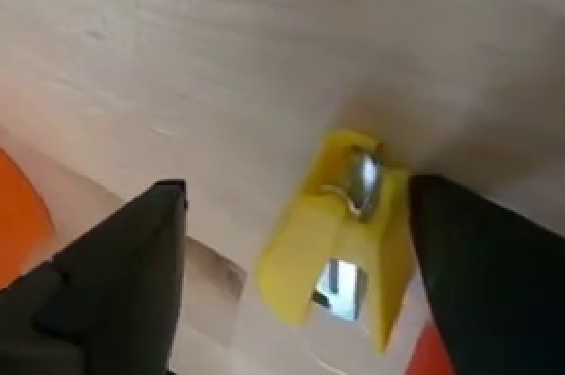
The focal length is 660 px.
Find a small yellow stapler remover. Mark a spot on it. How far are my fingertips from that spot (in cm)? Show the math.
Where the fingertips would meet: pixel (299, 203), depth ≈ 10.9 cm
Small yellow stapler remover: pixel (340, 253), depth ≈ 10.1 cm
Ahead = object depth - fingertip depth = 10.1 - 10.9 = -0.8 cm
Right of the fingertips ≈ 0.6 cm
Down from the fingertips ≈ 0.6 cm
Total distance = √(ahead² + right² + down²) = √((-0.8)² + 0.6² + 0.6²) = 1.2 cm
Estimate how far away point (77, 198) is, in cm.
17.5
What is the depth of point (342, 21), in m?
0.096
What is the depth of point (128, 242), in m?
0.079
